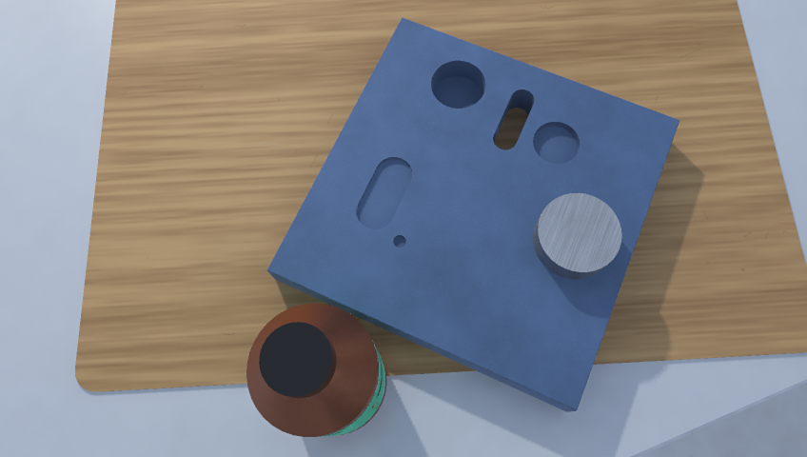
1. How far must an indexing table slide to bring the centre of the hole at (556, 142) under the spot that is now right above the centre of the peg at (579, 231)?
approximately 6.6 cm
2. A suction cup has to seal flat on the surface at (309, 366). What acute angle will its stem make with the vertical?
approximately 0 degrees
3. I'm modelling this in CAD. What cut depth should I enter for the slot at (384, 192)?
approximately 0.3 cm
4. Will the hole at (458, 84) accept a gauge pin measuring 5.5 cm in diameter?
no
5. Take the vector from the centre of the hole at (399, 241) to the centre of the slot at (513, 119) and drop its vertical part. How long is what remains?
approximately 11.1 cm
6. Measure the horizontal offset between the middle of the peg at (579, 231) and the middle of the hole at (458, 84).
approximately 12.7 cm
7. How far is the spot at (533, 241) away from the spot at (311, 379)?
approximately 17.8 cm
